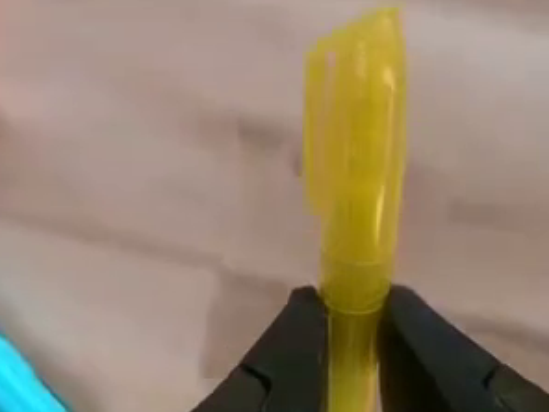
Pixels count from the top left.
Prompt: Estimate how far from the lens the spot at (293, 325) is.
Response: Somewhere near 87mm.

Prompt: Estimate how far from the lens the spot at (414, 218) is.
Response: Somewhere near 184mm.

Prompt: Estimate how far from the lens the spot at (114, 260) is.
Response: Somewhere near 202mm.

Prompt: Estimate how far from the lens the spot at (332, 310) is.
Response: Somewhere near 95mm.

